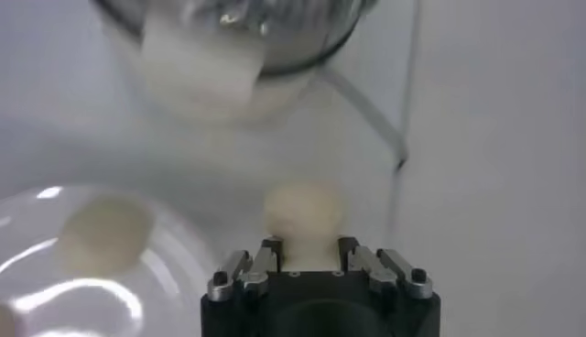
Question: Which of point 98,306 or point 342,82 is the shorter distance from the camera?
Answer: point 98,306

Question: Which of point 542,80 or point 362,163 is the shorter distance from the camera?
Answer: point 362,163

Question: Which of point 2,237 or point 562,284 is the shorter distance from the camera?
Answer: point 2,237

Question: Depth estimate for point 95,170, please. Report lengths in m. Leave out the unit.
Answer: 0.326

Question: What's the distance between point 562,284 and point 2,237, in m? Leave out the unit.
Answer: 0.763

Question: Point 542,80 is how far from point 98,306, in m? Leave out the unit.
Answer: 0.789

